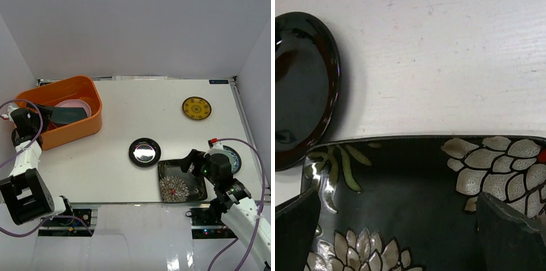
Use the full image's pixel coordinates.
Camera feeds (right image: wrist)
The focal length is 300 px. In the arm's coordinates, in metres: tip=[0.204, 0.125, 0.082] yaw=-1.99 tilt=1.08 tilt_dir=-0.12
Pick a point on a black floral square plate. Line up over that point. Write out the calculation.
Black floral square plate: pixel (417, 230)
Spot straight below the gripper: (443, 199)
Gap right in the image ~ -0.020 m
Gap up in the image ~ -0.021 m
Image right, in the arm's axes = (cos(yaw), sin(yaw)) = (cos(-1.99), sin(-1.99)) = (-0.407, -0.913)
Image up, in the arm's axes = (-sin(yaw), cos(yaw)) = (0.913, -0.407)
Move = gap right * image right + gap up * image up = -0.020 * (-0.407, -0.913) + (-0.021) * (0.913, -0.407) = (-0.011, 0.027) m
New position = tip + move = (0.204, 0.125) + (-0.011, 0.027) = (0.193, 0.152) m
Length of the move = sqrt((-0.011)**2 + 0.027**2) = 0.029 m
Already lined up (within 0.02 m)? 0.029 >= 0.02, so no
